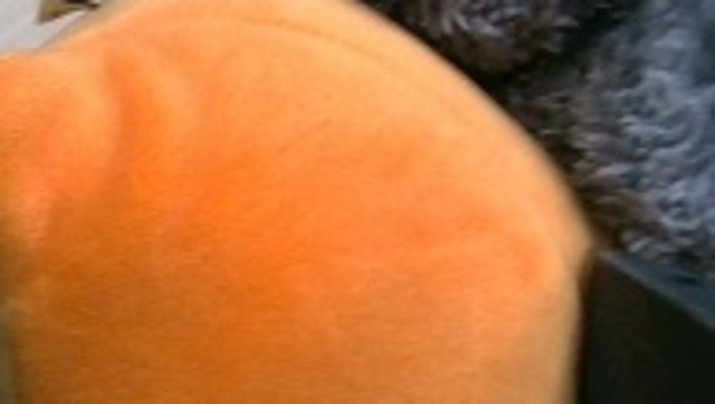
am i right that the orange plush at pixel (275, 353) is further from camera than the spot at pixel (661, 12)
No
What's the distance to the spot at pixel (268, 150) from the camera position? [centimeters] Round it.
The camera sees the spot at pixel (268, 150) at a depth of 8 centimeters.
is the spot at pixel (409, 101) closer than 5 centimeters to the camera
No
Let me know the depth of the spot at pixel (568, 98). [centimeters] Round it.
From the lens, the spot at pixel (568, 98) is about 12 centimeters away.
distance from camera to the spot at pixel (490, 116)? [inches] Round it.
Along the camera's viewing axis, the spot at pixel (490, 116) is 4 inches out.
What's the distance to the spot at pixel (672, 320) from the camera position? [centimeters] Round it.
The depth of the spot at pixel (672, 320) is 9 centimeters.
